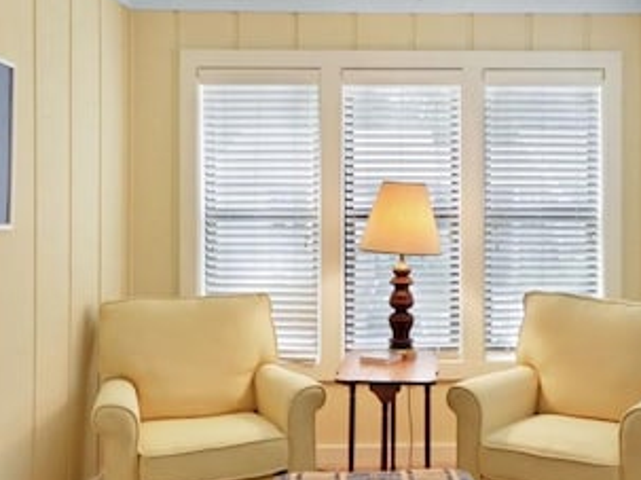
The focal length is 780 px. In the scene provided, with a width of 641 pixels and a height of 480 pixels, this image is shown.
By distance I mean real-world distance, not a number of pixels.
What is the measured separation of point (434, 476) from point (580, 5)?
2.73 m

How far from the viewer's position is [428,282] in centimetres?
421

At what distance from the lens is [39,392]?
10.8 feet

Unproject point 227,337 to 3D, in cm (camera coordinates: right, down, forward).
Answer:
(-42, 44, 368)

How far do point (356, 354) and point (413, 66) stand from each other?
1546 mm

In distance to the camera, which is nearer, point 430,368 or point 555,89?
point 430,368

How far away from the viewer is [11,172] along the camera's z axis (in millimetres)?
2926

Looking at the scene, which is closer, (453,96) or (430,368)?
(430,368)

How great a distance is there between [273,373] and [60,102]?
1483 mm

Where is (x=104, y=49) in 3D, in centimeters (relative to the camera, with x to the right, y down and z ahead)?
(-106, -94, 389)

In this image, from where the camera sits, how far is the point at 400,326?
380 cm

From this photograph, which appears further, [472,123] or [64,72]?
[472,123]

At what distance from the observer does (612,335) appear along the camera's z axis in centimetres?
340

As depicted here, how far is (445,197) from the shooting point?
4.18 m

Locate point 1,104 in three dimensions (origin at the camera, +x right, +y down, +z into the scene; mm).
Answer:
(-1117, -483, 2827)

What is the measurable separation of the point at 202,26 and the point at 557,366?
8.31 ft

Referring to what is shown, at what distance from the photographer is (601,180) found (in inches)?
162

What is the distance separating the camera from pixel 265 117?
424 centimetres

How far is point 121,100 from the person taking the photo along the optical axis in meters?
4.15

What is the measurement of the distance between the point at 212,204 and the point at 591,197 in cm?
206

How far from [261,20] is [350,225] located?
1215mm
